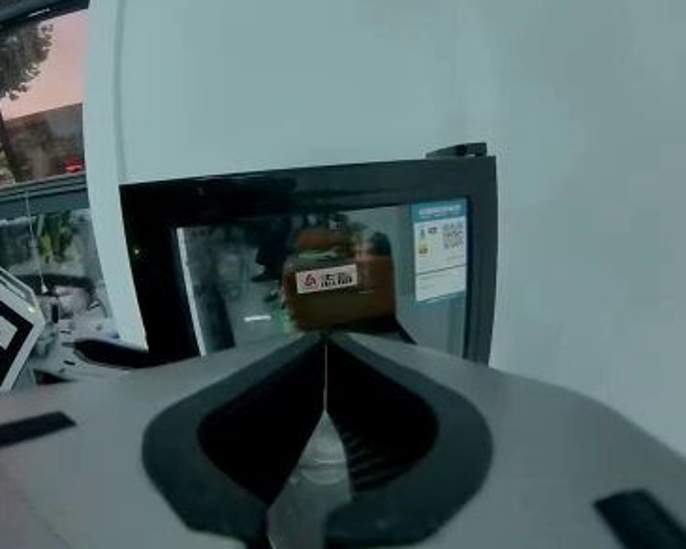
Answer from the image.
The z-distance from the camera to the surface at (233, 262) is 26.1 cm.
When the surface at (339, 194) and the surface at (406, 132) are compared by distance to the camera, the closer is the surface at (339, 194).
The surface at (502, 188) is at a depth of 66.1 cm.
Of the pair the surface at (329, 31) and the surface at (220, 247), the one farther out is the surface at (329, 31).
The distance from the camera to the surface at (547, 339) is 64.1 cm.
